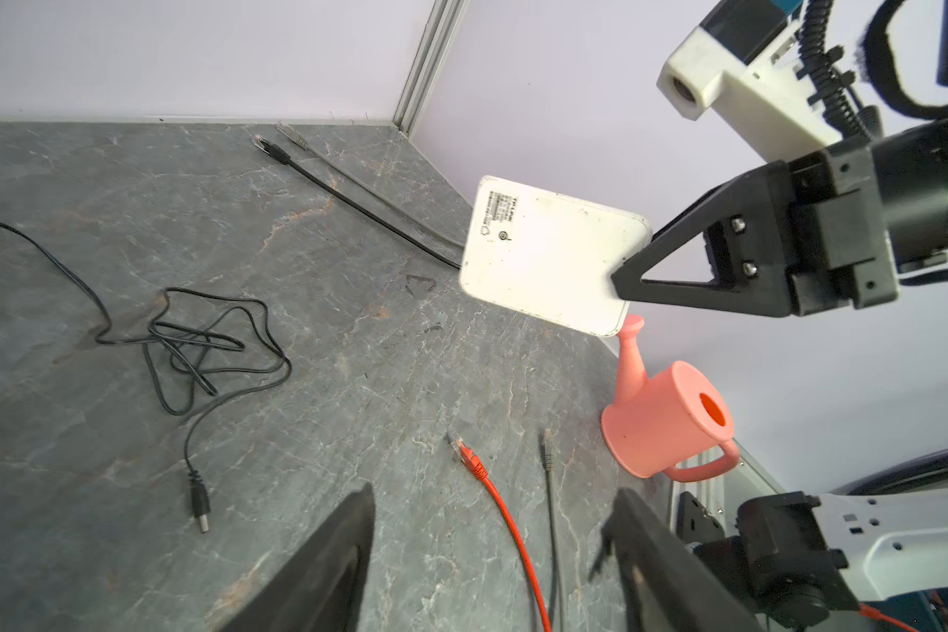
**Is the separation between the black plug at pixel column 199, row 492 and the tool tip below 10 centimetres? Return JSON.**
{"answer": false}

